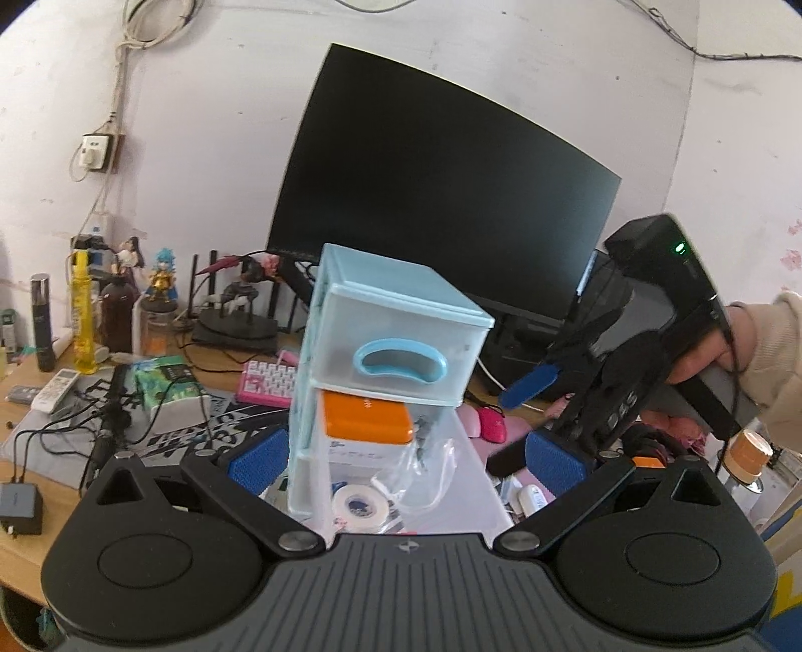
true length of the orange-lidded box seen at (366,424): 8.5 centimeters.
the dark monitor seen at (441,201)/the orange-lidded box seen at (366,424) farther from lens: The dark monitor.
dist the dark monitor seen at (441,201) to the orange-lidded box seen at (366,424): 39.3 centimeters.
